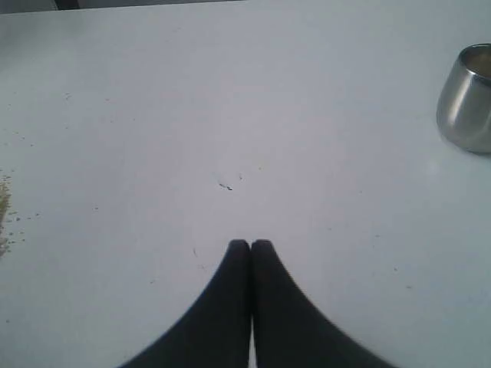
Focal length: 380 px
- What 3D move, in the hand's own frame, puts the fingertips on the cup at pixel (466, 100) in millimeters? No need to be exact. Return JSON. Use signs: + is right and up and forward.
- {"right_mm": 177, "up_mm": 15, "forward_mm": 206}
